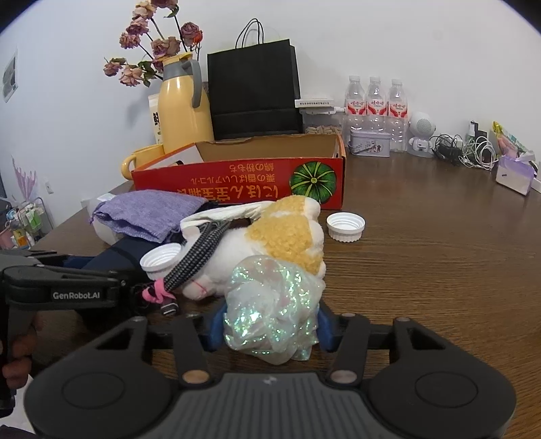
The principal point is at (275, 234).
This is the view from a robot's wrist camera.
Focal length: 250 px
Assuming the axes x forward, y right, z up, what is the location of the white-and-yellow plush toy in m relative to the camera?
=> (0.171, 0.011, 0.005)
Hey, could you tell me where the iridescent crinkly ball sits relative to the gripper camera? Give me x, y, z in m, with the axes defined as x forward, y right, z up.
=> (0.111, 0.000, -0.027)
